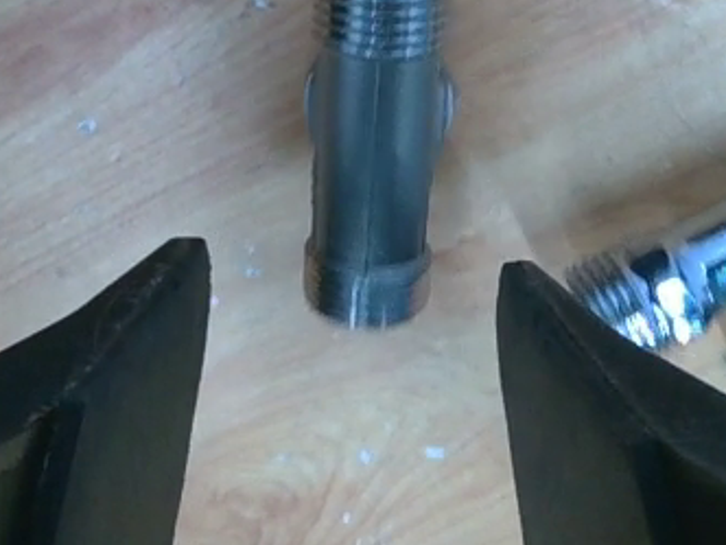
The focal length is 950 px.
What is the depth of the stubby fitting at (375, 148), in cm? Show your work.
Real size ≈ 1.8 cm
Opposite edges: (315, 148), (440, 148)
Size in the image = 440 − 315 = 125 px
Distance from the camera = focal length × real size / size in the image = 950 × 1.8 / 125 = 13.7 cm
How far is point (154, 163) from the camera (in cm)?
17.1
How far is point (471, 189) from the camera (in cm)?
16.8
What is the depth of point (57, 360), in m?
0.096
